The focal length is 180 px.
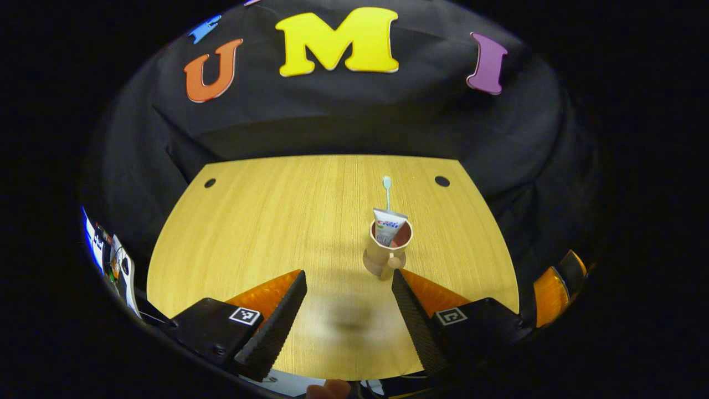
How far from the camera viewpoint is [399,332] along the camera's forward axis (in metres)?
0.242

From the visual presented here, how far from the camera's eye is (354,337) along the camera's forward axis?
9.34 inches
